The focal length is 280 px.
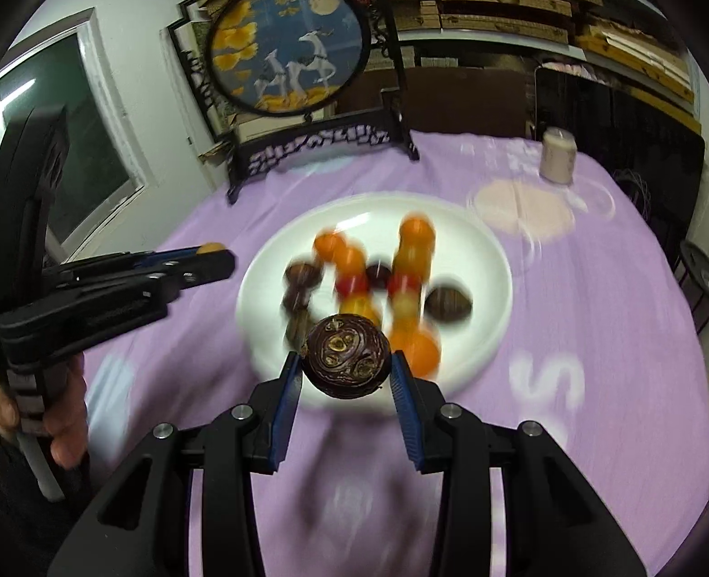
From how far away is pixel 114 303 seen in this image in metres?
0.072

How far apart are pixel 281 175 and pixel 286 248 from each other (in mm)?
297

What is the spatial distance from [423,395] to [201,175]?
1579mm

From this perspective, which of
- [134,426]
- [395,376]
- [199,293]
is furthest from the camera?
[199,293]

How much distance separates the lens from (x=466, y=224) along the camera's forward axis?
0.899 ft

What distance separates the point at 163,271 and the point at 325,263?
0.664ft

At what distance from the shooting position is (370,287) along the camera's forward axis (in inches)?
9.87

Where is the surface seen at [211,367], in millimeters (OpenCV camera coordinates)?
(-139, 78, 240)

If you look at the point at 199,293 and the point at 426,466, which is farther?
the point at 199,293

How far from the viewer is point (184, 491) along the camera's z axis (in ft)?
0.170

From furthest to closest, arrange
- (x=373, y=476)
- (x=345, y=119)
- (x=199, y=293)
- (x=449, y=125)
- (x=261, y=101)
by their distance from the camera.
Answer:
(x=449, y=125) → (x=345, y=119) → (x=261, y=101) → (x=199, y=293) → (x=373, y=476)

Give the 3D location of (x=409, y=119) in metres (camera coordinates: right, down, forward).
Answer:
(0.236, -0.716, 1.017)

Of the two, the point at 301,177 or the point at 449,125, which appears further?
the point at 449,125

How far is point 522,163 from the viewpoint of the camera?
421mm

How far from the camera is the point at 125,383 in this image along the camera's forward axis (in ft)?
0.771

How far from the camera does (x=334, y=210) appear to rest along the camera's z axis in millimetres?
332

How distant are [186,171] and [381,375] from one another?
151.5cm

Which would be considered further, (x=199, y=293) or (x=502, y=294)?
(x=199, y=293)

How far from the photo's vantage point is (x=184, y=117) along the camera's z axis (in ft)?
3.376

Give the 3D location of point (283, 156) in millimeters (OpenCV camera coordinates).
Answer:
(-147, -276, 526)

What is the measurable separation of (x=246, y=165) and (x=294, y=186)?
5.53 inches

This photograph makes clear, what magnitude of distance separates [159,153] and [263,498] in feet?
4.775

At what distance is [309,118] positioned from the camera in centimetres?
46.4
